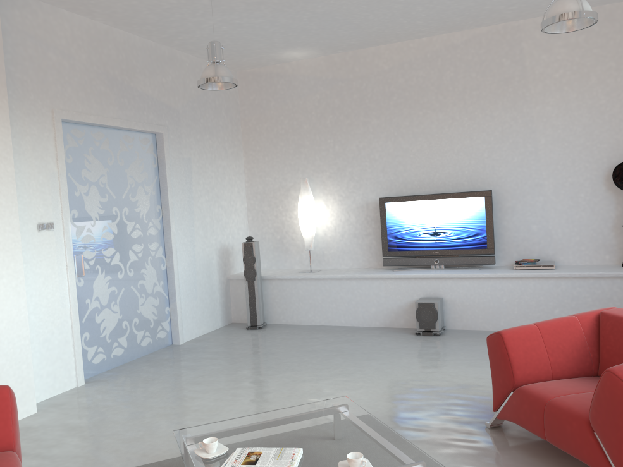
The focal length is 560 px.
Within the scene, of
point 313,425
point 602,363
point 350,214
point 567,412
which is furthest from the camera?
point 350,214

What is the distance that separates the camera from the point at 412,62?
700cm

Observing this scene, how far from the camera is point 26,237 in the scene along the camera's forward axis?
15.7 feet

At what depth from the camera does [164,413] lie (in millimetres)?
4348

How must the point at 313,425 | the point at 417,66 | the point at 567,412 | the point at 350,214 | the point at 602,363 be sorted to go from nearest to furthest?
1. the point at 567,412
2. the point at 313,425
3. the point at 602,363
4. the point at 417,66
5. the point at 350,214

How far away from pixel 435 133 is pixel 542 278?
2174 millimetres

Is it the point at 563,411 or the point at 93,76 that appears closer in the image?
the point at 563,411

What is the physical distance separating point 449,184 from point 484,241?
2.77 ft

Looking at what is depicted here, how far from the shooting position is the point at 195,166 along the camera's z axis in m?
7.02

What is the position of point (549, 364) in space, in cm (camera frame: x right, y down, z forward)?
(146, 80, 343)

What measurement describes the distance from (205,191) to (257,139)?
4.10 ft

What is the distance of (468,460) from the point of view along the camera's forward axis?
326 centimetres

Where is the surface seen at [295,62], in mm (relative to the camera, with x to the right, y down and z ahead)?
(-224, -2336, 7644)

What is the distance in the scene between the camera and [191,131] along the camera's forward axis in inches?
274

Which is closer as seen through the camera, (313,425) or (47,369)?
(313,425)

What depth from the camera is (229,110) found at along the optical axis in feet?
25.6

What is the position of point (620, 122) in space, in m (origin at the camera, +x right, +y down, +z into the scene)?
(3.38, -1.21, 6.13)

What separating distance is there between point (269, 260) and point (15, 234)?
13.1ft

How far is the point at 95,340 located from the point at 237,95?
13.3 feet

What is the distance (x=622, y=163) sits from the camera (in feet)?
19.6

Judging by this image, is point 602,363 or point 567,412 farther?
point 602,363

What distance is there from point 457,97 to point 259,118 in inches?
109

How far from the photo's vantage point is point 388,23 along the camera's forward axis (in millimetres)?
6249
